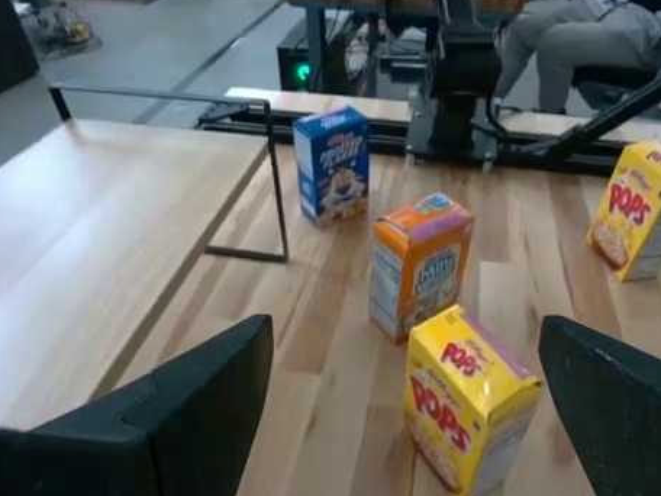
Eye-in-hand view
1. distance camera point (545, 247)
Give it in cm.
51.4 centimeters
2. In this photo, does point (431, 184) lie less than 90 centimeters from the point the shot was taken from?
yes
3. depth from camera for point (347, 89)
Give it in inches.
89.3 inches
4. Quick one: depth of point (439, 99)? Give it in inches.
24.4 inches
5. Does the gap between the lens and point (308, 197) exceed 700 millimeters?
no
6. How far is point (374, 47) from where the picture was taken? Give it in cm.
276.3 centimeters
